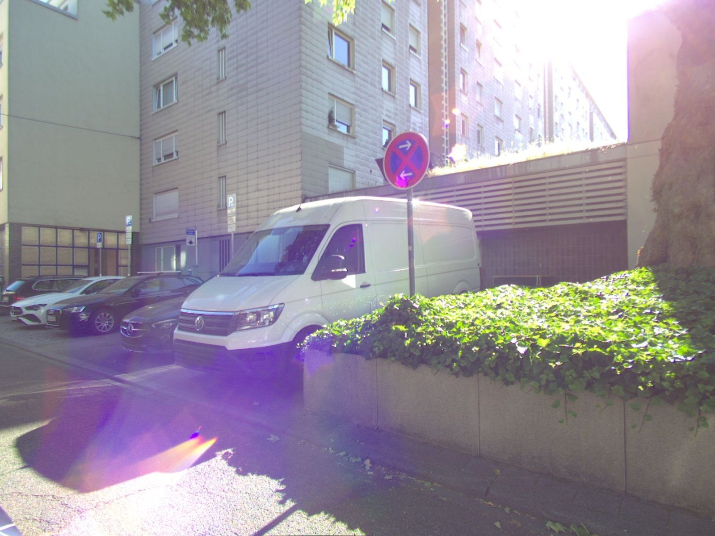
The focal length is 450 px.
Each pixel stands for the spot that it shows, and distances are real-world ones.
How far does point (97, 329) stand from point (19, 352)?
181 cm

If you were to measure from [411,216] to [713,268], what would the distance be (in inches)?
157

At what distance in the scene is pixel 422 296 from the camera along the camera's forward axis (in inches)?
304

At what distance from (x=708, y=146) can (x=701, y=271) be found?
1.59 metres

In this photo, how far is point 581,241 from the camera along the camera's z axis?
11799mm

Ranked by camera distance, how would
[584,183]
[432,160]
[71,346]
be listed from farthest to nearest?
1. [584,183]
2. [71,346]
3. [432,160]

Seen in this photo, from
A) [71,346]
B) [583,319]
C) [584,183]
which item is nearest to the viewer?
[583,319]

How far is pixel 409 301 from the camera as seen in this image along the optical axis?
7387 mm

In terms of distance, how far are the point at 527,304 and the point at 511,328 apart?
3.32 feet

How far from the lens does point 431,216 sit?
8351 millimetres

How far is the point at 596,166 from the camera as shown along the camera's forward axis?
427 inches

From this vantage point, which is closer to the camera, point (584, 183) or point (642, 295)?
point (642, 295)

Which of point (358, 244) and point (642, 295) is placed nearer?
point (642, 295)

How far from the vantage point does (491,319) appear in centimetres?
410

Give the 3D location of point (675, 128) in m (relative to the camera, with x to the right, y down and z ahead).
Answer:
(4.09, -1.75, 6.09)

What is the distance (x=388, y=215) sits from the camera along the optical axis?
7143mm

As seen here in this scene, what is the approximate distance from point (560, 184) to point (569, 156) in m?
0.66

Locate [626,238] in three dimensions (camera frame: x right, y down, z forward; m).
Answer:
(6.43, -0.69, 11.23)

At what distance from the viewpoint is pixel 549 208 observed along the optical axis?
12724 millimetres

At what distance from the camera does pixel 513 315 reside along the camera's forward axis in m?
4.29

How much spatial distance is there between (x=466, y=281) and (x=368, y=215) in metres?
3.36

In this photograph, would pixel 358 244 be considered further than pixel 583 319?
Yes

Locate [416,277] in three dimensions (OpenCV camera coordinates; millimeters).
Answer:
(979, 148, 7593)
